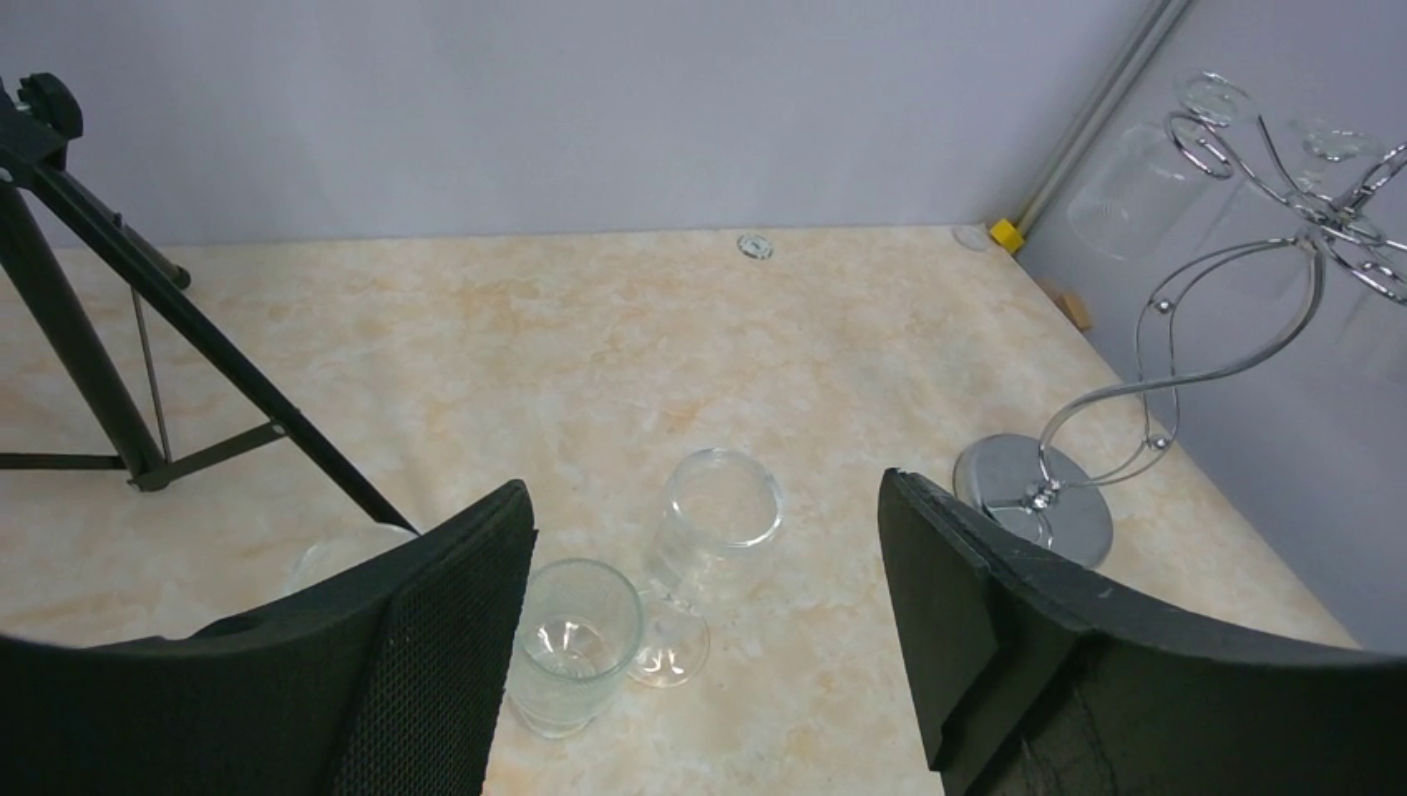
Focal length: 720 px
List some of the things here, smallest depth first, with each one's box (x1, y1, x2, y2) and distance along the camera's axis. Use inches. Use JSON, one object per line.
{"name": "black tripod", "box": [0, 73, 411, 529], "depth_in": 11.1}
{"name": "small silver ring", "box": [1316, 217, 1385, 249], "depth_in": 16.6}
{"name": "clear drinking glass", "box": [506, 559, 644, 738], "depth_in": 16.9}
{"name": "small brown block", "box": [1035, 280, 1093, 332], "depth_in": 36.7}

